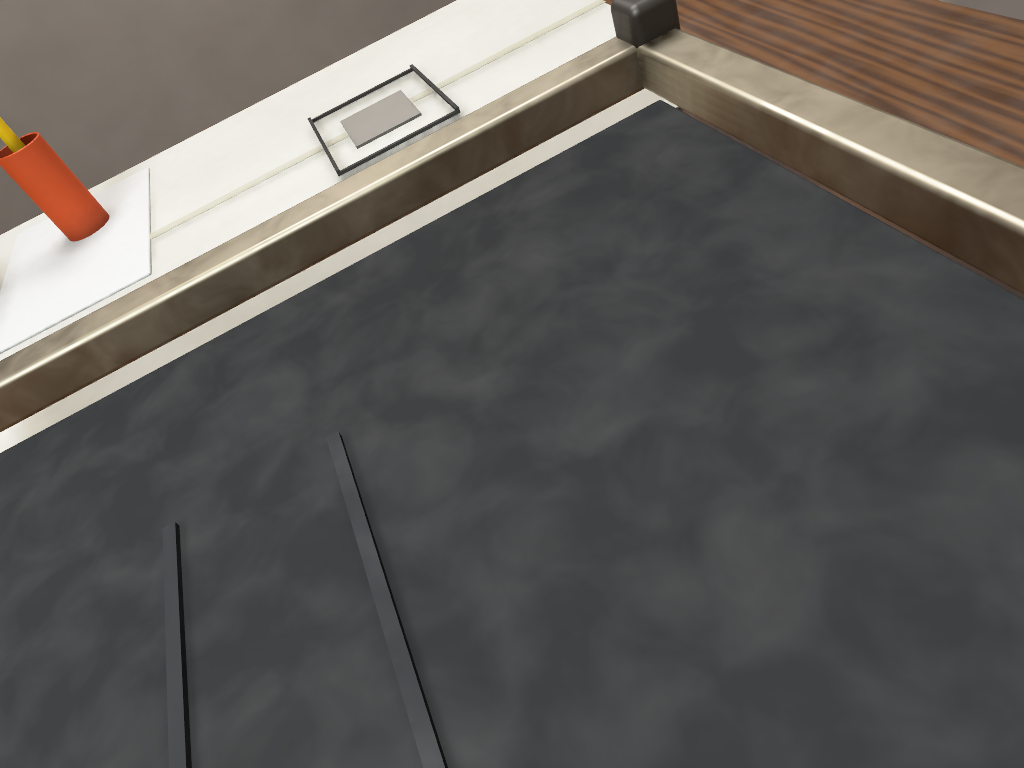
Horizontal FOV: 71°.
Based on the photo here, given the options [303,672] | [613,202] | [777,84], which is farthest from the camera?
[777,84]

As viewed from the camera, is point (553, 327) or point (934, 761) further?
point (553, 327)

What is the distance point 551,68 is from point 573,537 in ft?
2.583

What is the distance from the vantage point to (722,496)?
0.316 metres

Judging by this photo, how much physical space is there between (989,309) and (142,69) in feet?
8.794

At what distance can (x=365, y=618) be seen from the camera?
1.094 ft

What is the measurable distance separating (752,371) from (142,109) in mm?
2651

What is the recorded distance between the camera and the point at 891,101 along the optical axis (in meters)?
0.664

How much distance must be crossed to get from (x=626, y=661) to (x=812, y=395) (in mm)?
152

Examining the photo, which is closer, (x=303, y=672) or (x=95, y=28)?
(x=303, y=672)

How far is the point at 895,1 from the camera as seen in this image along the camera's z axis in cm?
78.3

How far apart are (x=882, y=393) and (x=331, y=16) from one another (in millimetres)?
2627

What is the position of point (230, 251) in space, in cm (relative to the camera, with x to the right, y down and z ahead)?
(-25.9, -12.2, 65.7)

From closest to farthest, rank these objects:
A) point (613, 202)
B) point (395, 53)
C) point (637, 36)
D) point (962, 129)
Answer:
point (613, 202), point (962, 129), point (637, 36), point (395, 53)

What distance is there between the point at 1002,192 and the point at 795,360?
0.170 m

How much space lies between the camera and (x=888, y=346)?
0.341 meters

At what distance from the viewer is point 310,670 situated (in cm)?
32.4

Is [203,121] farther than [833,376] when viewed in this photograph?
Yes

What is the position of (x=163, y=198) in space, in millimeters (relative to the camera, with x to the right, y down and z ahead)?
(-527, -281, 1079)

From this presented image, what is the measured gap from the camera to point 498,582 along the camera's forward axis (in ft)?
1.062

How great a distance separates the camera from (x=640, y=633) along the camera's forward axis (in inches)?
11.30

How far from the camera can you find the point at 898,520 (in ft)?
0.932

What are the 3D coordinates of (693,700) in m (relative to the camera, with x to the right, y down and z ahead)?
(0.067, 0.117, 0.264)
